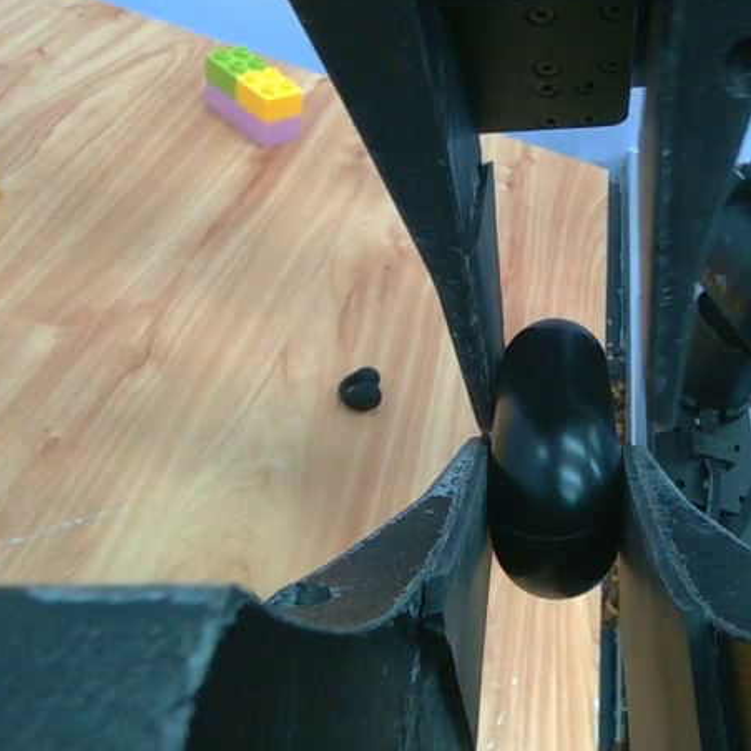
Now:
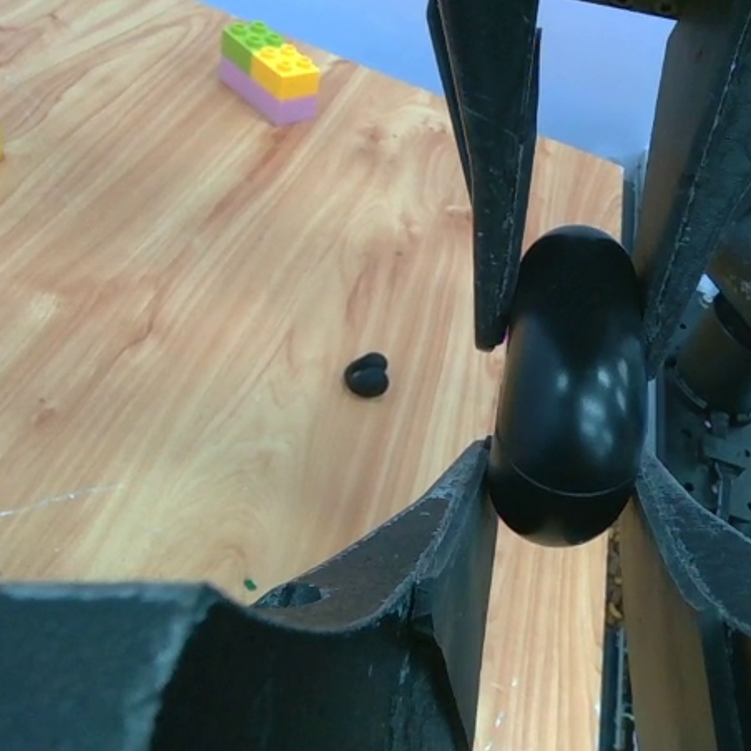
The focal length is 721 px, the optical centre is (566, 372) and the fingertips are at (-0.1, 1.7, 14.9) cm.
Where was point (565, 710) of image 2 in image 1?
[565, 706]
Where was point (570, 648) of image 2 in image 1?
[568, 646]
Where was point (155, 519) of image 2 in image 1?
[160, 539]
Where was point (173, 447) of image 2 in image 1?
[175, 468]
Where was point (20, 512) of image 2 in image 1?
[30, 539]
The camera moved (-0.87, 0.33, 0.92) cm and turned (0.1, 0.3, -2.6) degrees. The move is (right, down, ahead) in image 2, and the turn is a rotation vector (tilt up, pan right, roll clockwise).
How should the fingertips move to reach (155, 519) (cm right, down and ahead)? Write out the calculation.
Match in image 1: (160, 539)
Lens distortion: small
Without the rotation = (160, 539) rotated by (-0.1, -0.3, 2.6) degrees = (148, 522)
Disparity in x = 148 - 155 = -7 px, too small to triangulate
Depth ≈ 29.2 cm
Right of the camera ≈ -16.8 cm
Down from the camera ≈ 6.0 cm
From the fingertips = (right, down, depth) - fingertips = (-16.8, 6.0, 29.2) - (-0.1, 1.7, 14.9) = (-16.7, 4.3, 14.3) cm
Between the fingers? no
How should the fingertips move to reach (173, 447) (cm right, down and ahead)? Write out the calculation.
Match in image 1: (175, 468)
Lens distortion: small
Without the rotation = (175, 468) rotated by (-0.1, -0.3, 2.6) degrees = (166, 452)
Disparity in x = 166 - 173 = -7 px, too small to triangulate
Depth ≈ 31.5 cm
Right of the camera = (x - centre x) × depth / focal length = (173 - 566) × 31.5 / 721 = -17.2 cm
Down from the camera = (y - centre y) × depth / focal length = (447 - 372) × 31.5 / 721 = 3.3 cm
From the fingertips = (right, down, depth) - fingertips = (-17.2, 3.3, 31.5) - (-0.1, 1.7, 14.9) = (-17.1, 1.6, 16.6) cm
Between the fingers? no
